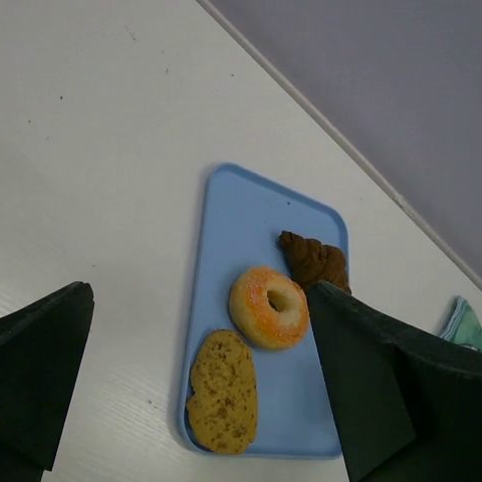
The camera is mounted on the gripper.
Between the bread at pixel column 223, row 404 and the green cloth at pixel column 464, row 330, the distance is 47.3 centimeters.
Along the camera's viewing axis, the green cloth at pixel column 464, row 330 is 61.5 centimeters out.
The physical width of the bread at pixel column 223, row 404 comes out to 5.6 centimeters.
Tip to tip, the bread at pixel column 223, row 404 measures about 10.5 centimeters.
